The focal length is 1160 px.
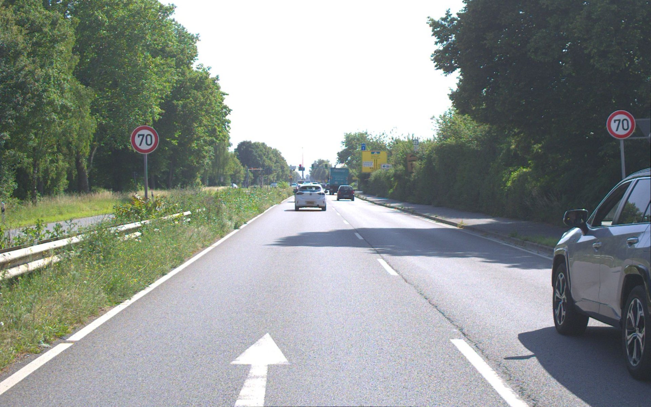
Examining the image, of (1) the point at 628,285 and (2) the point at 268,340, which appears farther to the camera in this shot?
(2) the point at 268,340

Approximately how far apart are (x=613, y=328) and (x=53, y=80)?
5161 centimetres

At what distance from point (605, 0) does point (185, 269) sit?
54.7 ft

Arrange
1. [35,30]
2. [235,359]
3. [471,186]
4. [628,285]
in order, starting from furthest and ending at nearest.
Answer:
[471,186], [35,30], [235,359], [628,285]

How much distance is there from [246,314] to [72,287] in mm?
2067

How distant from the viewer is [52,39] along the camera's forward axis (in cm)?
6226

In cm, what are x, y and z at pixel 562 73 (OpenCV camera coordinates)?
(807, -423, 3916)

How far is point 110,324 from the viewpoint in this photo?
1266 cm

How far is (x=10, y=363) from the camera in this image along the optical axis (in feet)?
30.2

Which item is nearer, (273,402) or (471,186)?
(273,402)

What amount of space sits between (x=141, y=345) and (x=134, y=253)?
617cm

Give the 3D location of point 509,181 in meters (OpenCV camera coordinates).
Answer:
(8.08, -0.77, 50.45)

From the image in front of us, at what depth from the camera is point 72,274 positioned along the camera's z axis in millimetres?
13766

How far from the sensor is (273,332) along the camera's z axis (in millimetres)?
11977

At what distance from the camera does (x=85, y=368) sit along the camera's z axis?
9707 mm

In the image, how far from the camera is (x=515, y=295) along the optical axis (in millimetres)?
16010

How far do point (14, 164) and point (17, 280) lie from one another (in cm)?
4896

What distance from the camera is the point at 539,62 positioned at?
39.7 m

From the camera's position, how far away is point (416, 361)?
10.1 metres

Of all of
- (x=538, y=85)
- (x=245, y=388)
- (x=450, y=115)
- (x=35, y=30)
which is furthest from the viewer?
(x=450, y=115)

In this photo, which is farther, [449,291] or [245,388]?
[449,291]

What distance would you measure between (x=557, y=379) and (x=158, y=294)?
8.05m

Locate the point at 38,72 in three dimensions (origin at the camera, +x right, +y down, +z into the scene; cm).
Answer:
(-1377, -610, 5610)
